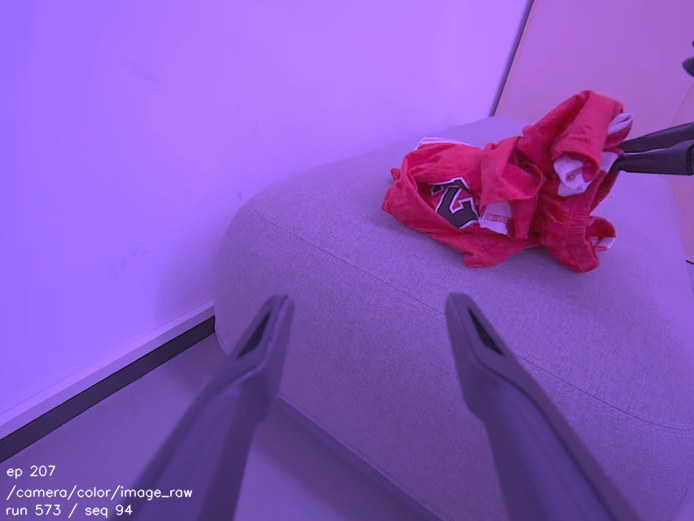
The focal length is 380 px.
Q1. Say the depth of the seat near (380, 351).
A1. 36.2 centimetres

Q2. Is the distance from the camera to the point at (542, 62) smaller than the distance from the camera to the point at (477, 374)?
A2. no

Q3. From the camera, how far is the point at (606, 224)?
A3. 39.1 centimetres

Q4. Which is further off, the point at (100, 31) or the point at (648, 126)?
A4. the point at (648, 126)

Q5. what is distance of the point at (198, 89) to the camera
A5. 48.2 centimetres

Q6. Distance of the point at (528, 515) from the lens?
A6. 5.8 centimetres

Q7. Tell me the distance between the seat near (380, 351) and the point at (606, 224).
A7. 28.0 centimetres

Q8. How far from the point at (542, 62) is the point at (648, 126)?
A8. 40.1 centimetres

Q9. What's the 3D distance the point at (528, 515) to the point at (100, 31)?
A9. 49.4 centimetres

